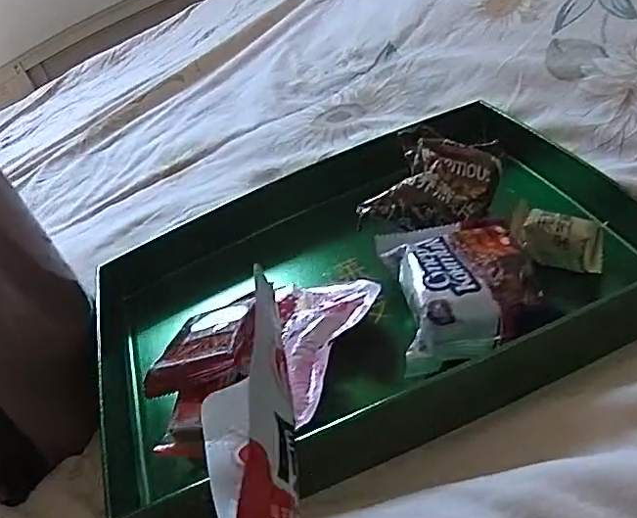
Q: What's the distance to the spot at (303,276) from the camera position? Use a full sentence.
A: The estimated depth of the spot at (303,276) from the camera is 370 mm.
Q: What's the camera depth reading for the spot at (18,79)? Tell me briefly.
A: The scene depth at the spot at (18,79) is 1884 mm.
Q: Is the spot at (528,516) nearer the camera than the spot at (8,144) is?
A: Yes.
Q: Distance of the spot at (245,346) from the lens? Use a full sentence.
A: In this image, the depth of the spot at (245,346) is roughly 294 mm.
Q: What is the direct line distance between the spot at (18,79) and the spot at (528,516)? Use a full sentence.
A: A straight line from the spot at (18,79) to the spot at (528,516) would be 2162 mm long.
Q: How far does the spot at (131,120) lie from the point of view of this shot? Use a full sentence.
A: The distance from the camera to the spot at (131,120) is 773 mm.
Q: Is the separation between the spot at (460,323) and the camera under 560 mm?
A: Yes.
